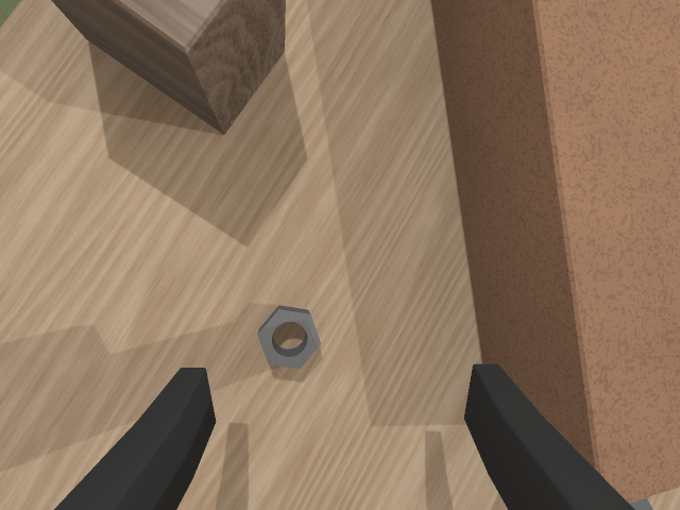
Depth reading at the nut located at (290, 354)? Answer: about 4.7 inches
In the image from the wrist camera, what shift lines the gripper up on the box located at (575, 215)? Answer: right: 2.5 inches, then up: 1.7 inches
How much more must the gripper move forward for its fingers to be level with the box located at (575, 215)? Answer: about 0.8 inches
